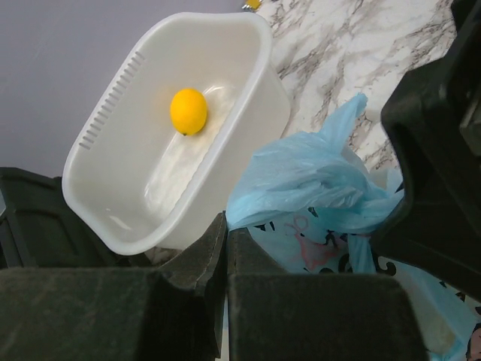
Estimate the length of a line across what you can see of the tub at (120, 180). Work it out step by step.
True size ≈ 34.0 cm
Edge pixels: (96, 233), (264, 19)
Size in the image = √((264 − 96)² + (233 − 19)²) = 272 px
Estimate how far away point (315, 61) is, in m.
0.482
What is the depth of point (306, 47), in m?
0.502
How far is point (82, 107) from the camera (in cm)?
56.8
